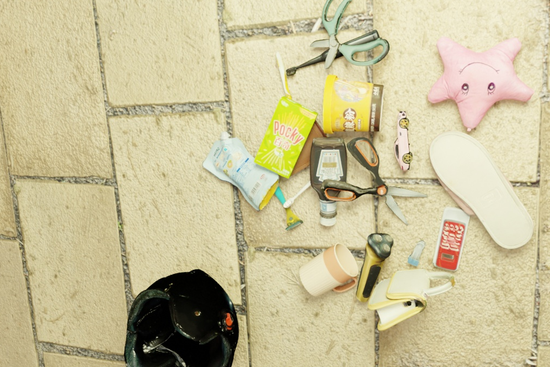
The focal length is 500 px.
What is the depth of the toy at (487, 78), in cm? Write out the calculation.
Endpoints: (428, 93), (533, 93)
True size: about 20.1 cm
Size in pixels = 533 - 428 = 105 px
Distance = focal length * true size / size in pixels = 500 * 20.1 / 105 = 95.7 cm
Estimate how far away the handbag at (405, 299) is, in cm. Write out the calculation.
Endpoints: (370, 309), (445, 272)
True size: about 17.1 cm
Size in pixels = sqrt((445 - 370)^2 + (309 - 272)^2) = 84 px
Distance = focal length * true size / size in pixels = 500 * 17.1 / 84 = 101.8 cm
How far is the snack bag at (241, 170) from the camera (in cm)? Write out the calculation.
Endpoints: (212, 145), (272, 194)
True size: about 17.6 cm
Size in pixels = sqrt((272 - 212)^2 + (194 - 145)^2) = 77 px
Distance = focal length * true size / size in pixels = 500 * 17.6 / 77 = 114.3 cm
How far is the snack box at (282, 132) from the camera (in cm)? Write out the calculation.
Endpoints: (300, 104), (270, 170)
True size: about 15.4 cm
Size in pixels = sqrt((300 - 270)^2 + (170 - 104)^2) = 72 px
Distance = focal length * true size / size in pixels = 500 * 15.4 / 72 = 106.9 cm
